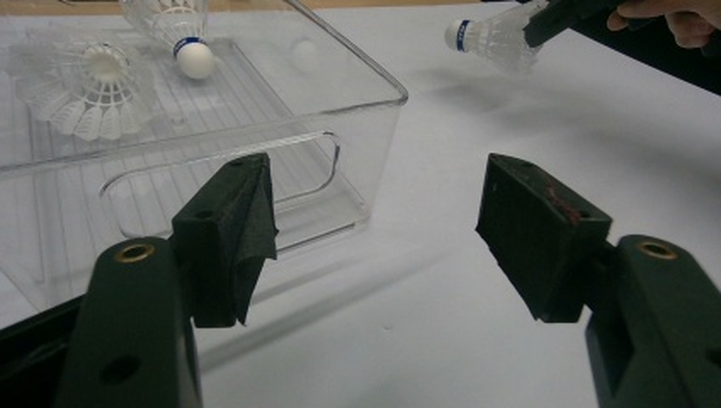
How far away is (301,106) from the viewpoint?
0.887 ft

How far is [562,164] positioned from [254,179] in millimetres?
277

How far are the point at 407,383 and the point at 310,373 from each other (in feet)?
0.129

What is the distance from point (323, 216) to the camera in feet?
0.678

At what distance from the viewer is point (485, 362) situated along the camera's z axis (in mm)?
161

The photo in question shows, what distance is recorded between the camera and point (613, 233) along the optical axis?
0.242 m

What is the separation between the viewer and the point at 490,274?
0.651ft

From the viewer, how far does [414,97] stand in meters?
0.330

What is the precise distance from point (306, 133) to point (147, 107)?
0.147 meters

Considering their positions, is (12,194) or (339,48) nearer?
(12,194)

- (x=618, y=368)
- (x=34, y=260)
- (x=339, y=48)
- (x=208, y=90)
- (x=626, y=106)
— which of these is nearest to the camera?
(x=618, y=368)

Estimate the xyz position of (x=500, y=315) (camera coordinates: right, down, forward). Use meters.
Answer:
(0.069, 0.055, 0.181)

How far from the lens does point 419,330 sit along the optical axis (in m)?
0.167

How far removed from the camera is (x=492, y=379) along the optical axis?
15.6 centimetres

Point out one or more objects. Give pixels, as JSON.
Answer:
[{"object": "clear plastic tray", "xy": [340, 170]}]

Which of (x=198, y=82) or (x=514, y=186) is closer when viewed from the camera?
(x=514, y=186)

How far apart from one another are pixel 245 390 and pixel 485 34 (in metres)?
0.310

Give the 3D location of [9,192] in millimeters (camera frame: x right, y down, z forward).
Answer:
(-93, -3, 97)
